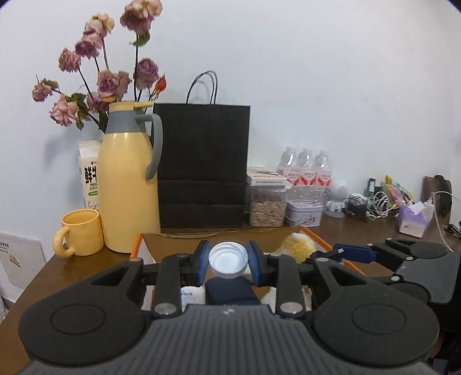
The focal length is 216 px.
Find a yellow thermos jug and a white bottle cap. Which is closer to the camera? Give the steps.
Yellow thermos jug: pixel (130, 187), depth: about 38.8 cm
White bottle cap: pixel (228, 260), depth: about 13.4 cm
Comparison: 13.4 < 38.8
Answer: white bottle cap
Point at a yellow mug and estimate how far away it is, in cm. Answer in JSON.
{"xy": [81, 236], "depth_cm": 36.3}
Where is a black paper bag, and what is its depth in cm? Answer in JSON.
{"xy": [203, 167], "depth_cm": 54.8}
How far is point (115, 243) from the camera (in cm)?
40.5
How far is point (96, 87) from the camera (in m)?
0.53
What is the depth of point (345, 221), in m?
0.66
